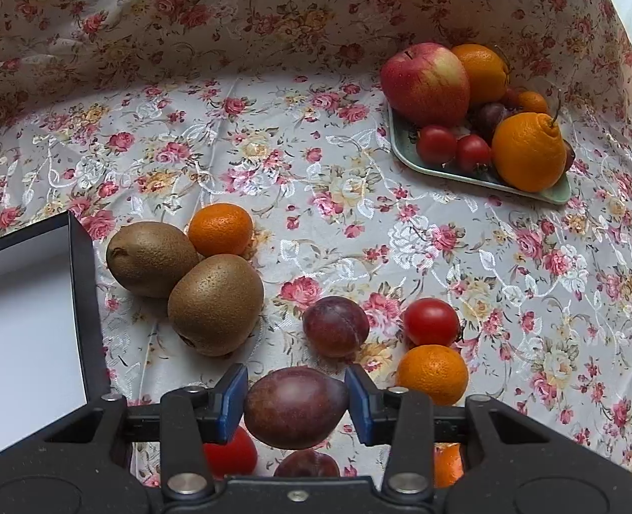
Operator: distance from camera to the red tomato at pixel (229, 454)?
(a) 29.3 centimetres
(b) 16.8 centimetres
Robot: (b) 16.8 centimetres
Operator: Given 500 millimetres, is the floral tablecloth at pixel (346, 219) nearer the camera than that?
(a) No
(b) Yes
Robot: (b) Yes
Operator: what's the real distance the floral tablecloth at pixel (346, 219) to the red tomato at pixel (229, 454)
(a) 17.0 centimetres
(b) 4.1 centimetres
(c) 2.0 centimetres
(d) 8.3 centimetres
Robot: (a) 17.0 centimetres
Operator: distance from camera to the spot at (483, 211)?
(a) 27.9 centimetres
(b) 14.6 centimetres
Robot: (a) 27.9 centimetres
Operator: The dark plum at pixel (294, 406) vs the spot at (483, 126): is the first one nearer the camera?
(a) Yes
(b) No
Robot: (a) Yes
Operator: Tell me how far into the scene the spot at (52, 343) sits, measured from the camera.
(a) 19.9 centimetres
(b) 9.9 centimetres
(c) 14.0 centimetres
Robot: (a) 19.9 centimetres
